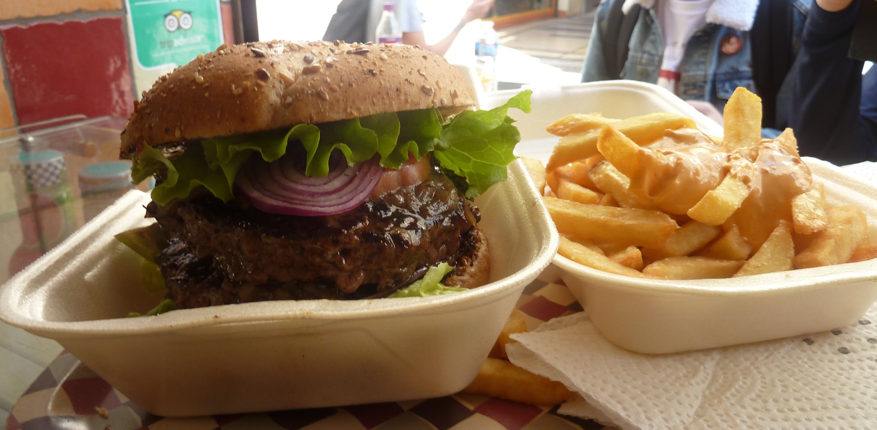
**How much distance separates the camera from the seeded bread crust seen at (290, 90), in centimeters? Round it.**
23cm

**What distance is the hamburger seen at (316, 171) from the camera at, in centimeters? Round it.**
23cm

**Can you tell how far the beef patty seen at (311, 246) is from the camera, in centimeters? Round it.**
24cm

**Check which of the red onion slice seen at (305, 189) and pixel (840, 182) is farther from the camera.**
pixel (840, 182)

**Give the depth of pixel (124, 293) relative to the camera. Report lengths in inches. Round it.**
11in

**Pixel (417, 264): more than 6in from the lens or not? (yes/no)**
yes

